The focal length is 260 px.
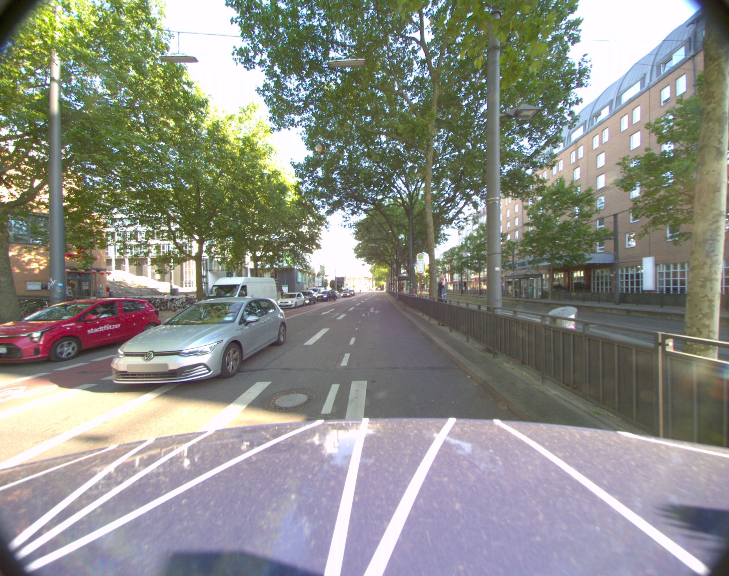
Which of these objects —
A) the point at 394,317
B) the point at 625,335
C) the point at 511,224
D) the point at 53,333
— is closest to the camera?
the point at 53,333

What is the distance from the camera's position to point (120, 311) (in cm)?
781

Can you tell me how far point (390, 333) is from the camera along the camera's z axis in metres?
9.43

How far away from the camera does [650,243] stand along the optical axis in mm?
27274

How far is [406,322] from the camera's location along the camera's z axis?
1212cm

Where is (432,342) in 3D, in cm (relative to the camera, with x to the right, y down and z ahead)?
(183, 144, 708)

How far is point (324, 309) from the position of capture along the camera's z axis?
21.6m

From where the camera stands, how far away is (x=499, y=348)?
16.8 feet

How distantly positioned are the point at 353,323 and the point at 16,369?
32.5ft

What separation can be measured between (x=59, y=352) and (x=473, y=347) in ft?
32.1

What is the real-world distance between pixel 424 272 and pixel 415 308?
3.76 meters

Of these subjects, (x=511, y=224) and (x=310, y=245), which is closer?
(x=310, y=245)

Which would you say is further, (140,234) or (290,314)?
(140,234)

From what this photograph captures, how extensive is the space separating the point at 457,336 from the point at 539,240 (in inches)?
860

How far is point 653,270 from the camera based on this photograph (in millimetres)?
26914

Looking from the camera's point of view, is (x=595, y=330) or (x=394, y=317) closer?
(x=595, y=330)

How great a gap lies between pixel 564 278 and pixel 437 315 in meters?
42.1

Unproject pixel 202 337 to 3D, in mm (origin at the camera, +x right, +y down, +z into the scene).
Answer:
(-2976, 840, 4670)

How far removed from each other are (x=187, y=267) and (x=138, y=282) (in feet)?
32.8

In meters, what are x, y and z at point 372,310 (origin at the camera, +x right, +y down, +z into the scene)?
(0.51, 1.47, 19.56)

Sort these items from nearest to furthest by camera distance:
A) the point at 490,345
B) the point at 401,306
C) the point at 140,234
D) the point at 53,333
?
the point at 490,345 → the point at 53,333 → the point at 401,306 → the point at 140,234

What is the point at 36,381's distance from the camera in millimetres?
5242

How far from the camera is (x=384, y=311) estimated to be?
18.2 meters
